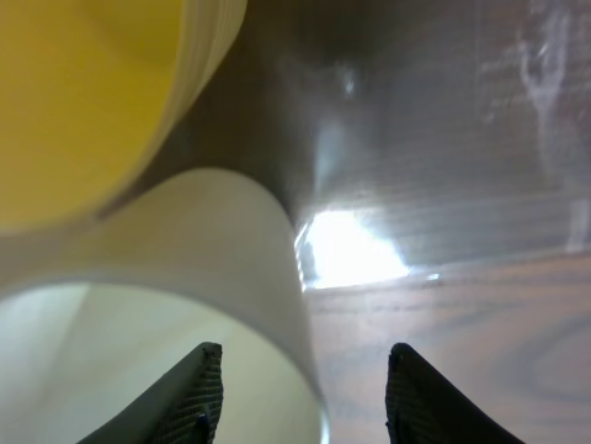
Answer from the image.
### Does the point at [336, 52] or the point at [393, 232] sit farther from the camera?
the point at [393, 232]

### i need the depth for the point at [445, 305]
0.166 m

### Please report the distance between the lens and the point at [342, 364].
0.185 m

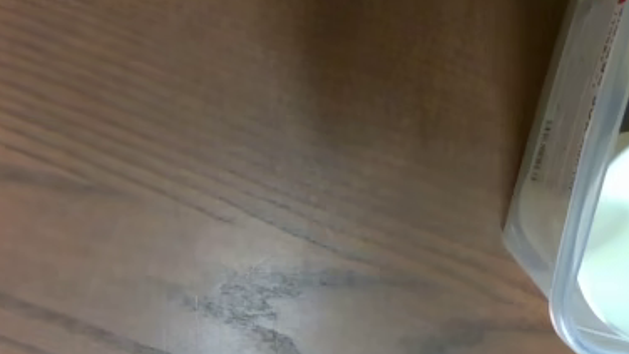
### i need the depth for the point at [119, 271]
0.261 m

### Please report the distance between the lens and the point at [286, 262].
0.256 m

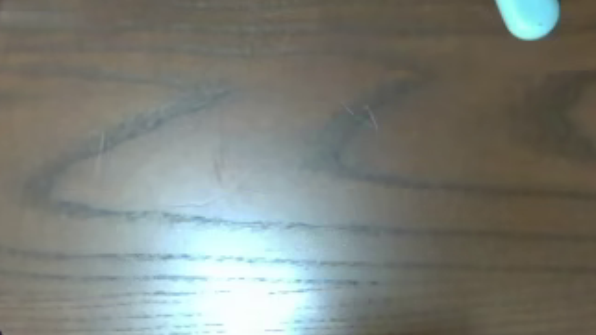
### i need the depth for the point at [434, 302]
0.284 m

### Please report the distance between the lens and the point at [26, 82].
0.269 m

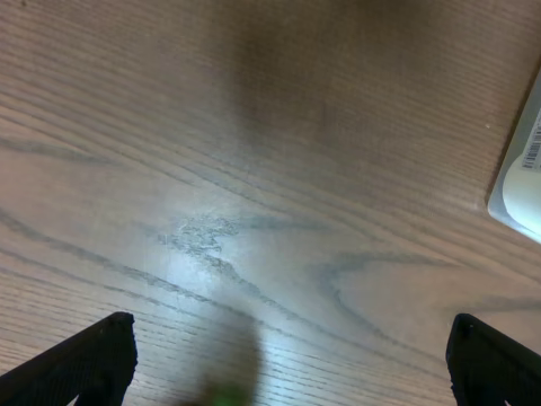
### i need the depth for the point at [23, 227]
0.249 m

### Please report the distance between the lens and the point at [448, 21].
0.226 m

